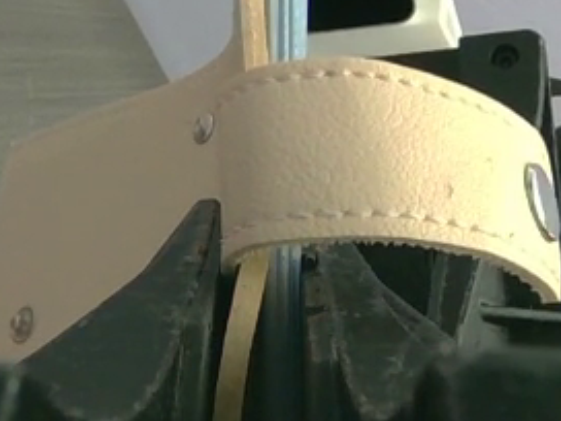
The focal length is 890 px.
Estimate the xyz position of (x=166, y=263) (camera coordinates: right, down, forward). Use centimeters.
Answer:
(-1.4, 0.6, 11.4)

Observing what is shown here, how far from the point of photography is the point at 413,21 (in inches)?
10.54

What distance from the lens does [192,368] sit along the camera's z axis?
0.296 feet

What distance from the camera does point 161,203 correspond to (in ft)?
0.55

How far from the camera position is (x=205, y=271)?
113 millimetres

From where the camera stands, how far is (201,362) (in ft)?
0.32

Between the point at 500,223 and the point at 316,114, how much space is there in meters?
0.03

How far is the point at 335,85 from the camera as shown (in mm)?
131

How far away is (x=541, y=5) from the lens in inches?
33.33

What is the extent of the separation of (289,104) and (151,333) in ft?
0.17

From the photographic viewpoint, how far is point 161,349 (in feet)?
0.28

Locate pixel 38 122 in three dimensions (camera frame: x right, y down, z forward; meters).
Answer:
(-0.213, -0.078, 0.777)

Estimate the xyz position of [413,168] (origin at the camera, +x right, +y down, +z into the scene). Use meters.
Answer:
(0.019, -0.006, 0.128)

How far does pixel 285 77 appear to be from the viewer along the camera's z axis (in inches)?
5.23
